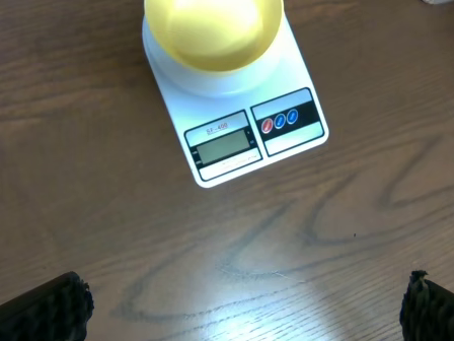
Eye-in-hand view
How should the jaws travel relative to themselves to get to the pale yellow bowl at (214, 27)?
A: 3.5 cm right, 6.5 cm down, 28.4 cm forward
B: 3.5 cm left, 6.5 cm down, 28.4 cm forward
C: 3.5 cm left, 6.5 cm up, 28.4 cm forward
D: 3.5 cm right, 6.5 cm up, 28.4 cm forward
C
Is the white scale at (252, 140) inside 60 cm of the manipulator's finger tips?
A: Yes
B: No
A
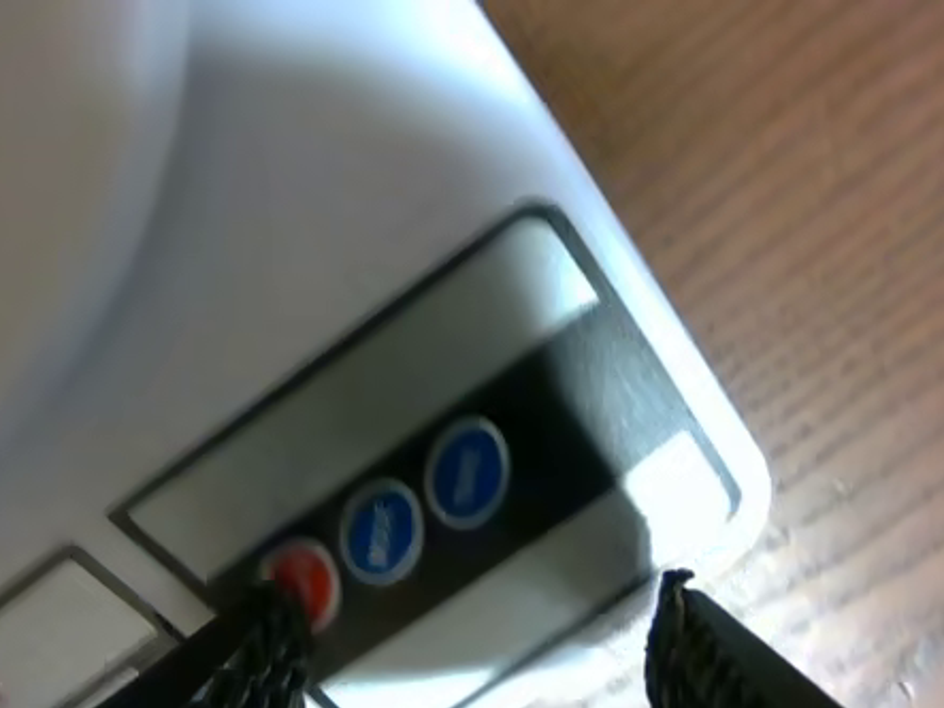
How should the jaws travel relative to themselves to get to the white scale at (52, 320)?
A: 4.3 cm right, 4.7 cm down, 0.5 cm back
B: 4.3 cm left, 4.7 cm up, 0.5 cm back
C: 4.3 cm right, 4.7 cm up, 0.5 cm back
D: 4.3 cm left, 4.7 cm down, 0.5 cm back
B
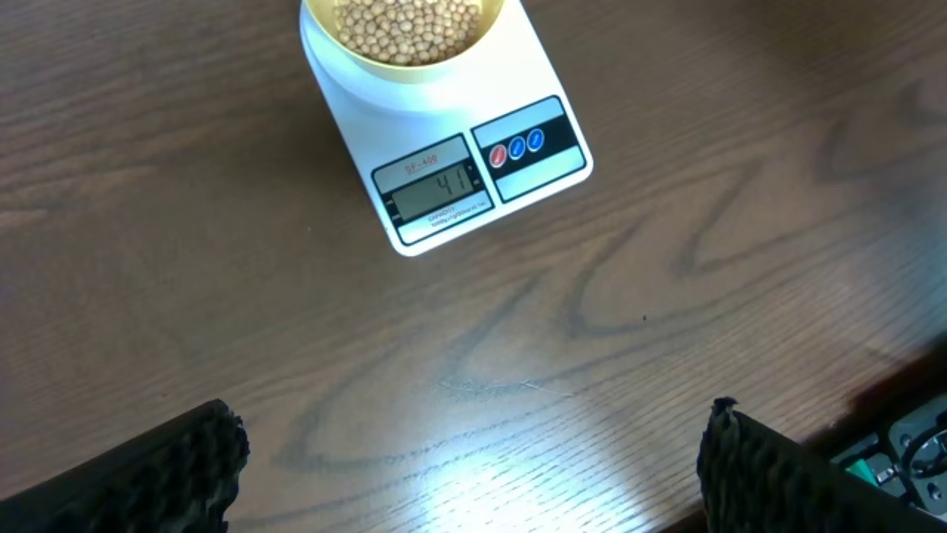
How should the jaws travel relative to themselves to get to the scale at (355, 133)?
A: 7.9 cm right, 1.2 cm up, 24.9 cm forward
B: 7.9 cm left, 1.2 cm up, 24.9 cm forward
B
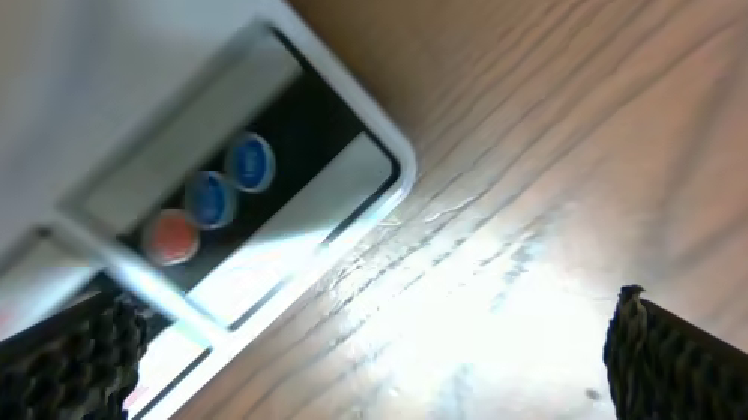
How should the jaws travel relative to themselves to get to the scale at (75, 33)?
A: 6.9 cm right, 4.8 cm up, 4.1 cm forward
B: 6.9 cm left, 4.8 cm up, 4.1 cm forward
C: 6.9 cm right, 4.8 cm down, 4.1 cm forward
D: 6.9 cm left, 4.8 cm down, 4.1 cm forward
B
